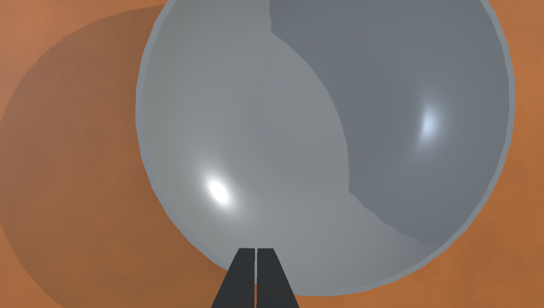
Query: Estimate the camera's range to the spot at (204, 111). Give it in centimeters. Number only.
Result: 22.7
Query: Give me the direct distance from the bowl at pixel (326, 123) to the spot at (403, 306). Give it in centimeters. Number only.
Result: 11.8
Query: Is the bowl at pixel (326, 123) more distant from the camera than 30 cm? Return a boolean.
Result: false
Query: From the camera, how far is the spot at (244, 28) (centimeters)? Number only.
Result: 22.4
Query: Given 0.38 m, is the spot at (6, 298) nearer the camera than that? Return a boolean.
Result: true
